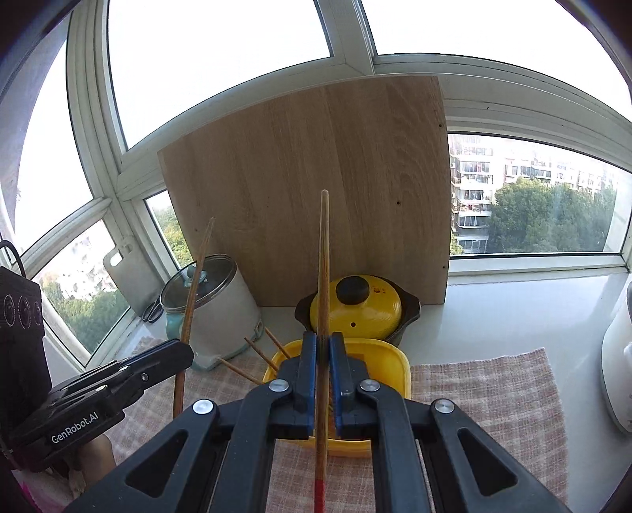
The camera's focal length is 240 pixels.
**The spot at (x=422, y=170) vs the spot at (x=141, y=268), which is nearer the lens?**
The spot at (x=422, y=170)

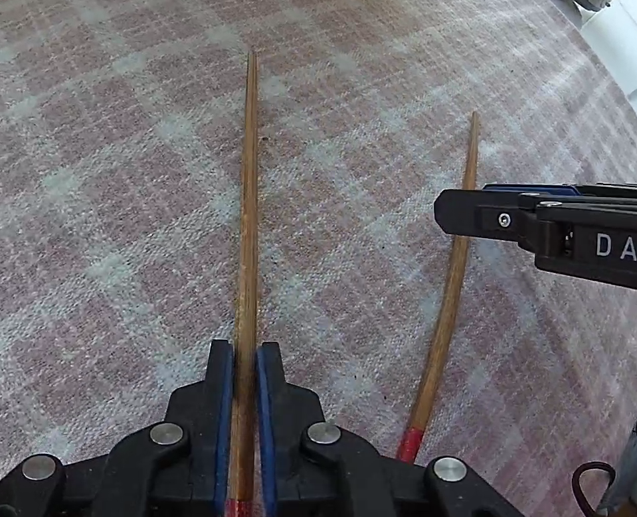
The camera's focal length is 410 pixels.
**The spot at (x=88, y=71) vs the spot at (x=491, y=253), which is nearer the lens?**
The spot at (x=88, y=71)

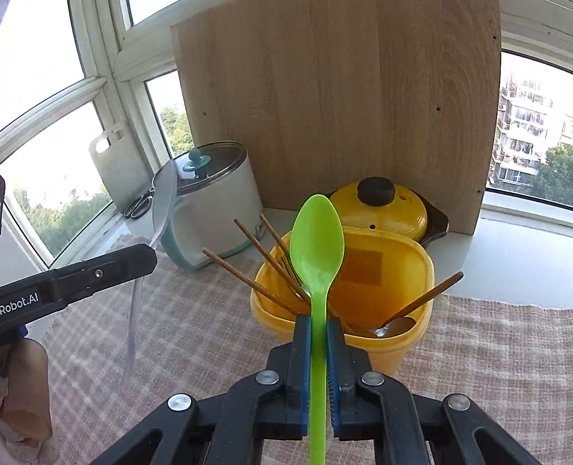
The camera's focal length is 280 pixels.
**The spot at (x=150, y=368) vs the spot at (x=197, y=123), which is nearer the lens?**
The spot at (x=150, y=368)

